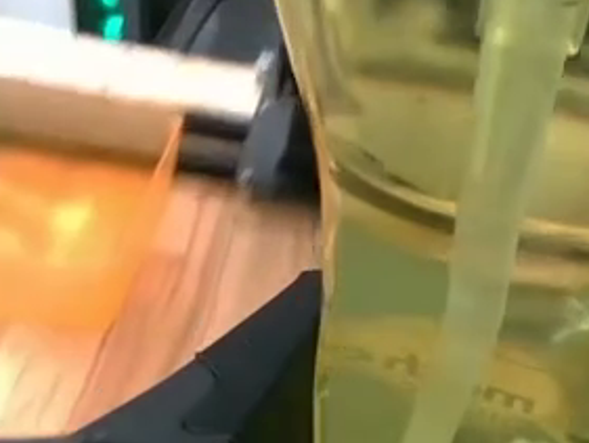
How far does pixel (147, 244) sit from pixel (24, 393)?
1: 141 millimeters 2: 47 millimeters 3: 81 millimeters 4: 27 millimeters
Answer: 1: 141 millimeters
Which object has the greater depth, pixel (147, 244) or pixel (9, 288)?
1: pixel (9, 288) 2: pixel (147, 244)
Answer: 2: pixel (147, 244)
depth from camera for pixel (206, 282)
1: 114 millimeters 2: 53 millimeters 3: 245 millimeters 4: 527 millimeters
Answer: 4: 527 millimeters
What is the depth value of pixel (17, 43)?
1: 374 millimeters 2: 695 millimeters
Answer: 2: 695 millimeters
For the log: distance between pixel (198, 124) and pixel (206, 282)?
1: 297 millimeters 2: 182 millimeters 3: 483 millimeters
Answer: 2: 182 millimeters
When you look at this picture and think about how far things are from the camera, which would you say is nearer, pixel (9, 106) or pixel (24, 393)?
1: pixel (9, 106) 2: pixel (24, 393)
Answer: 2: pixel (24, 393)
